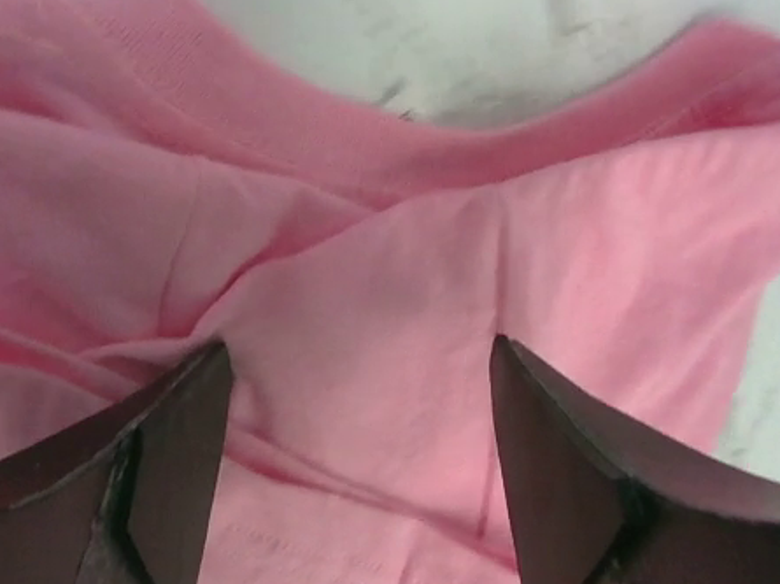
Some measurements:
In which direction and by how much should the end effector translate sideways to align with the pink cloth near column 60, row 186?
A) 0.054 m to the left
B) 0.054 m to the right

A) 0.054 m to the left

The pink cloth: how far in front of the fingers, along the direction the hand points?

0.012 m

